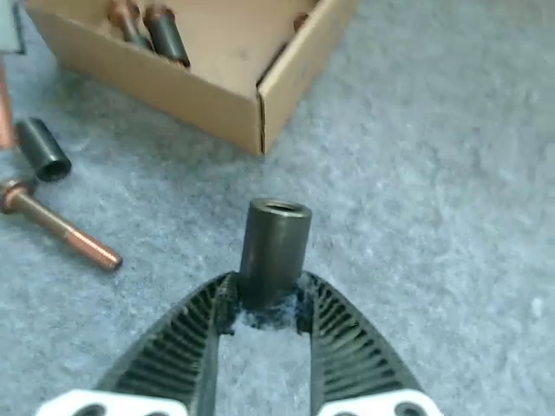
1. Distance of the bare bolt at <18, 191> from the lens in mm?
199 mm
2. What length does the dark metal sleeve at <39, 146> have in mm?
37 mm
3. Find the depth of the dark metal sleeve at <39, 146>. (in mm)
207 mm
